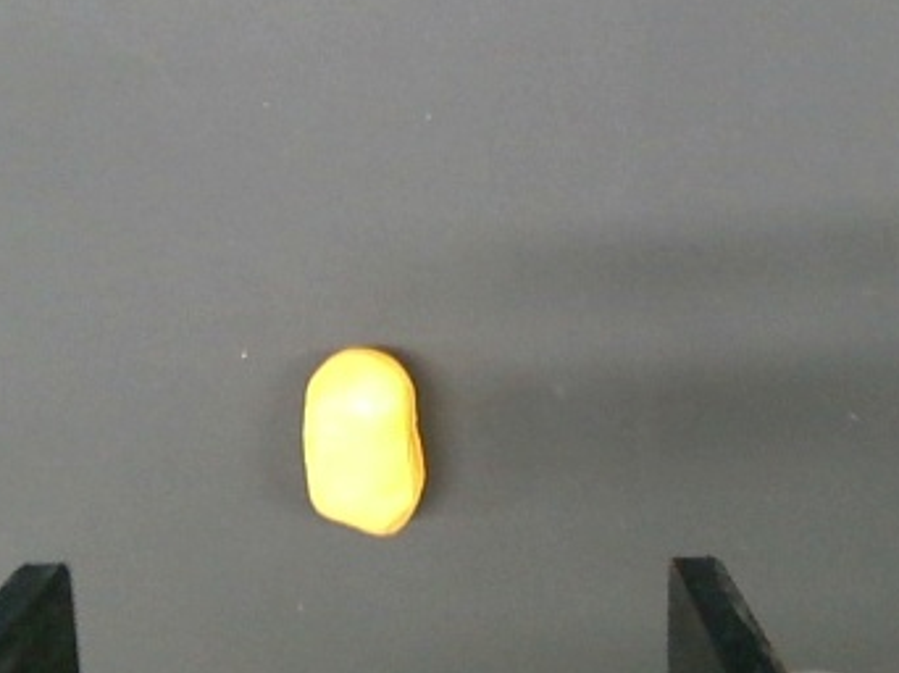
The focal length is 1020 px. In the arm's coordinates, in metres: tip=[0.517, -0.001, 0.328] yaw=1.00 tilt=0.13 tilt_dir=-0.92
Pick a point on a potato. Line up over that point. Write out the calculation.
Potato: at (361, 442)
Where the gripper would land: (447, 228)
Gap right in the picture: about -0.041 m
Gap up in the picture: about -0.094 m
Picture right, in the arm's axes = (cos(yaw), sin(yaw)) = (cos(1.00), sin(1.00)) = (0.540, 0.841)
Picture up, in the arm's axes = (-sin(yaw), cos(yaw)) = (-0.841, 0.540)
Move = gap right * picture right + gap up * picture up = -0.041 * (0.540, 0.841) + (-0.094) * (-0.841, 0.540) = (0.057, -0.085) m
Goal = tip + move = (0.517, -0.001) + (0.057, -0.085) = (0.574, -0.086) m
Length of the move = sqrt(0.057^2 + (-0.085)^2) = 0.102 m
Already lined up (within 0.02 m)? 0.102 >= 0.02, so no
